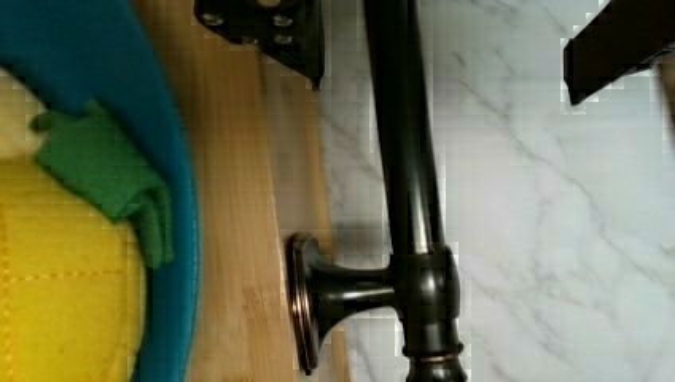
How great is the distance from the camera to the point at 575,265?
0.275 metres

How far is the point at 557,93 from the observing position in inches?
10.72

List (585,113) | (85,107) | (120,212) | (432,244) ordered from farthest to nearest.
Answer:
(585,113) → (432,244) → (85,107) → (120,212)

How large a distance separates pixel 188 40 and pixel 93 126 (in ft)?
0.136

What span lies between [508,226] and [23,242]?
23.7 cm

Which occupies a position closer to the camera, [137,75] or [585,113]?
[137,75]

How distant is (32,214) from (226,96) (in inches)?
2.60

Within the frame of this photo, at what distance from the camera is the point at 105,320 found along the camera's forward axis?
4.29 inches

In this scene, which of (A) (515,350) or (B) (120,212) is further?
(A) (515,350)

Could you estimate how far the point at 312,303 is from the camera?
18.1 cm

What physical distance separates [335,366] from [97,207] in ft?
0.535

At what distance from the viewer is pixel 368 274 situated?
0.196 meters

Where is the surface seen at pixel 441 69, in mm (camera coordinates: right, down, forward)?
(55, -66, 278)

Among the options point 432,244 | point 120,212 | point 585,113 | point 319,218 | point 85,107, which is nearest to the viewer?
point 120,212

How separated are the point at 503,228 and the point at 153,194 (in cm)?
20.5

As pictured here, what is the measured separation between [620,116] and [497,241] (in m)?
0.094

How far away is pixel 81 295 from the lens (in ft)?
0.345

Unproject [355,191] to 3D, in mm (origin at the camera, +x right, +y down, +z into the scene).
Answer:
(6, 3, 284)

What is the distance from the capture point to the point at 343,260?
286 mm

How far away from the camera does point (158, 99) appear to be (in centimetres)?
13.5

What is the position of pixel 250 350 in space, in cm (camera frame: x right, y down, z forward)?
(-3.0, 5.2, 15.5)

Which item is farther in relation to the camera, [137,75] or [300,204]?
[300,204]

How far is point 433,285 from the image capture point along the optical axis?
189 mm
